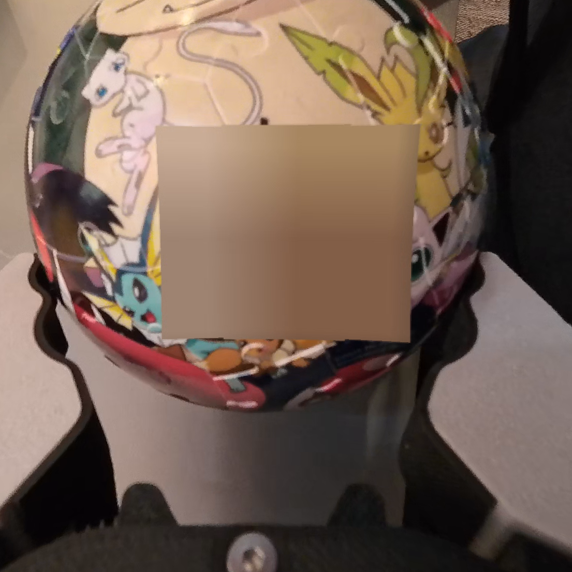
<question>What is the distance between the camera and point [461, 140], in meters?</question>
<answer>0.081 meters</answer>
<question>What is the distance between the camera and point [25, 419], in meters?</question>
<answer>0.067 meters</answer>
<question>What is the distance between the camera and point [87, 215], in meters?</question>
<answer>0.074 meters</answer>
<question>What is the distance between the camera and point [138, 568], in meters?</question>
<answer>0.048 meters</answer>
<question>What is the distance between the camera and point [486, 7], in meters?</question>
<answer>1.129 meters</answer>
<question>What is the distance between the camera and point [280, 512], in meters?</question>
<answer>0.176 meters</answer>
